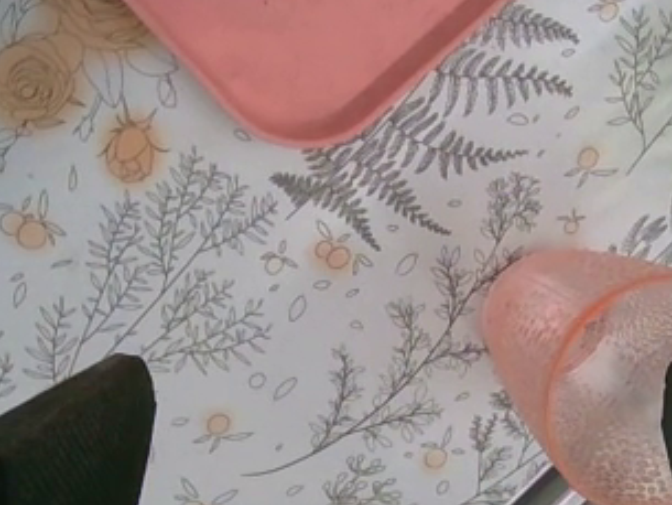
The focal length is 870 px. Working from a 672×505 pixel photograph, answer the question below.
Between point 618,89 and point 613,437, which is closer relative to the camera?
point 613,437

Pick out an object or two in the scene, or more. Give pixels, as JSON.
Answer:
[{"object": "pink glass", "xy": [626, 378]}]

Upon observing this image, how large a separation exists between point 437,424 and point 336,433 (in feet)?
0.137

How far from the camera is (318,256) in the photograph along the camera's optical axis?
32.8 centimetres

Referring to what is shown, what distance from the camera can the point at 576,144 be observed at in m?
0.335

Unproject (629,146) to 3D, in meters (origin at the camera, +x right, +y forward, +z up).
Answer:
(0.117, 0.338, 0.042)

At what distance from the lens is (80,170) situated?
309 millimetres

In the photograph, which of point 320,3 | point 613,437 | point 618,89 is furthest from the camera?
point 618,89

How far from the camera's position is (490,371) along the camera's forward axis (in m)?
0.348

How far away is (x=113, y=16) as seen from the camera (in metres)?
0.301

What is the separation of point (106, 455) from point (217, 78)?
0.653ft

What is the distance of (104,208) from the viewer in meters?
0.313

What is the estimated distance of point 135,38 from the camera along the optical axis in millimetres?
303

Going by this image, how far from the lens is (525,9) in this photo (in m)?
0.322

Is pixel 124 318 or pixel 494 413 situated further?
pixel 494 413

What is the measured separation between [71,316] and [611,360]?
190 millimetres

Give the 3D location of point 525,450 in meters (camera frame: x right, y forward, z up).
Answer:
(0.080, 0.357, -0.084)

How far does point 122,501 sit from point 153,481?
21.0cm
